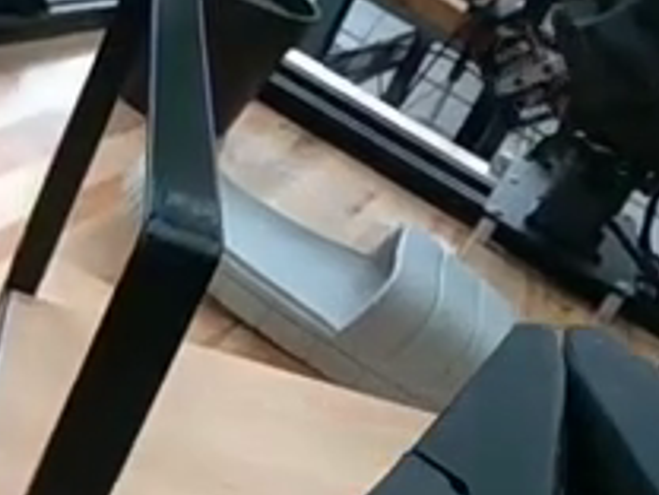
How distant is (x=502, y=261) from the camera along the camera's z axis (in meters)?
0.736

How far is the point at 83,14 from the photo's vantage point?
28.59 inches

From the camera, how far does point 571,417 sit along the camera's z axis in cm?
8.5

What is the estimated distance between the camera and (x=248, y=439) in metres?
0.339

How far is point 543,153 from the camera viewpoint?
0.844m

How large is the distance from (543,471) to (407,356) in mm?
402

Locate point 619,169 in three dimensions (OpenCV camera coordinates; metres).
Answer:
(0.213, -0.057, 0.731)

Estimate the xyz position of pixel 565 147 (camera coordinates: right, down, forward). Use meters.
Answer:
(0.181, -0.076, 0.764)

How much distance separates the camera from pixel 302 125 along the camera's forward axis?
79.3 cm

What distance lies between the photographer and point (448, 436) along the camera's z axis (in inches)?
3.01

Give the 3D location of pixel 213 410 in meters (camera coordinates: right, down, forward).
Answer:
(-0.036, 0.053, 0.344)

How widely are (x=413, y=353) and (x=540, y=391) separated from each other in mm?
387

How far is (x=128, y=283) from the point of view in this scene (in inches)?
5.38

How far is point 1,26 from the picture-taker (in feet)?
2.120
